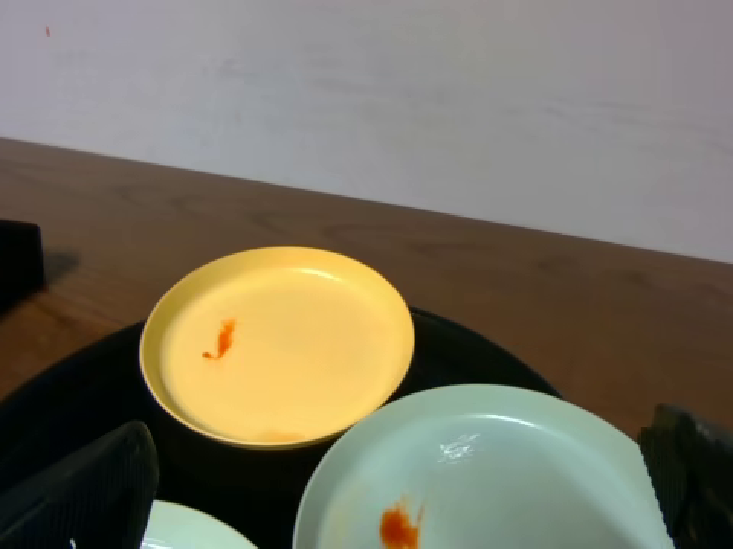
Please determine how far apart the spot at <629, 144> and the yellow plate at <278, 345> are.
Answer: 42.5 cm
depth from camera for the spot at <107, 362>
Answer: 34.1 cm
Which sits in front relative to the camera, the yellow plate at <278, 345> or the spot at <730, 319>?
Answer: The yellow plate at <278, 345>
which is nearer, the spot at <165, 285> or the tray at <40, 427>
Answer: The tray at <40, 427>
What's the spatial distance between the spot at <124, 473> and the tray at <40, 427>?
Answer: 26.6 cm
Compute the depth of the spot at <124, 473> in camera coordinates.
Answer: 8.9 cm
How far away from the viewer does the spot at <402, 64> sit?
Answer: 55.5 cm
If I'm looking through this camera, how far away is the spot at <397, 526>?
Answer: 24.6 cm
